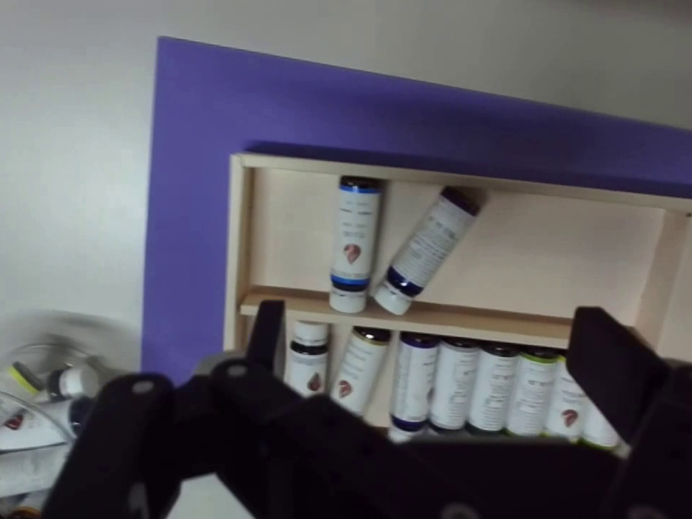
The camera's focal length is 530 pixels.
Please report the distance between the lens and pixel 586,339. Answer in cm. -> The estimated depth of pixel 586,339 from the camera is 15.3 centimeters.
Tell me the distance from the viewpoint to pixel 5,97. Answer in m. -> The distance from the camera to pixel 5,97 is 0.299 meters.
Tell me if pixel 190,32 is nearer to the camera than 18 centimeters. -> No.
